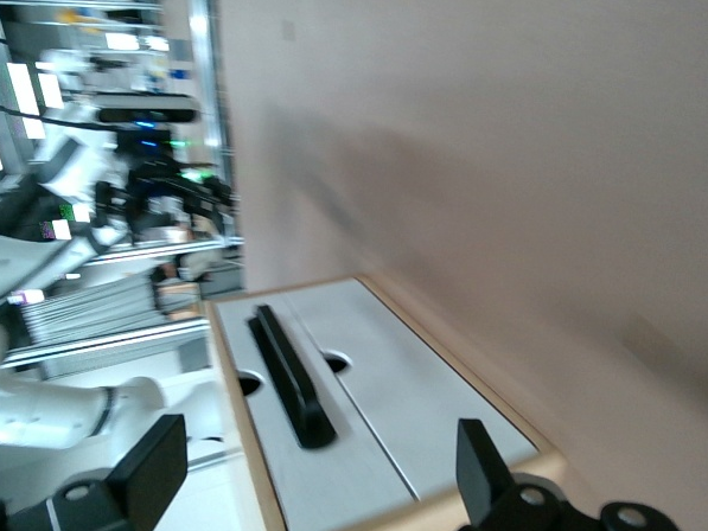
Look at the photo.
Find the handle and give the pixel. It may not be in the frame, in which case answer "none". x=288, y=378
